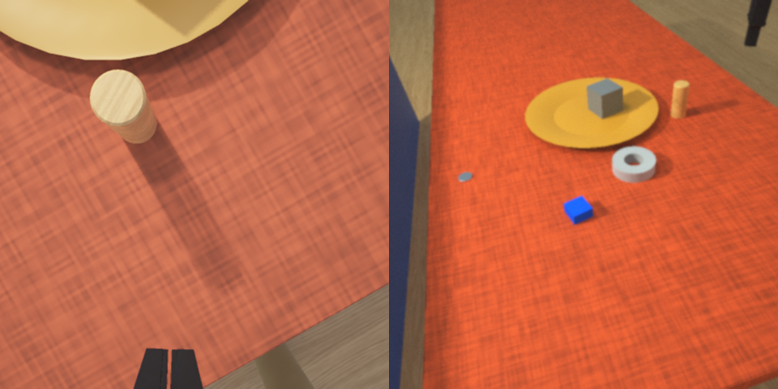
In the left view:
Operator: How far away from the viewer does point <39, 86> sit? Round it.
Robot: 22 centimeters from the camera.
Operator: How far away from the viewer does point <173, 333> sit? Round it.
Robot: 23 centimeters from the camera.
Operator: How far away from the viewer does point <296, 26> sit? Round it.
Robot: 23 centimeters from the camera.
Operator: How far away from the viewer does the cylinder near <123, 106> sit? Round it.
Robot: 16 centimeters from the camera.
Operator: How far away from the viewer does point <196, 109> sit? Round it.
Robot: 23 centimeters from the camera.
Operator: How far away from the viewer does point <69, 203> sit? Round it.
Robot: 23 centimeters from the camera.
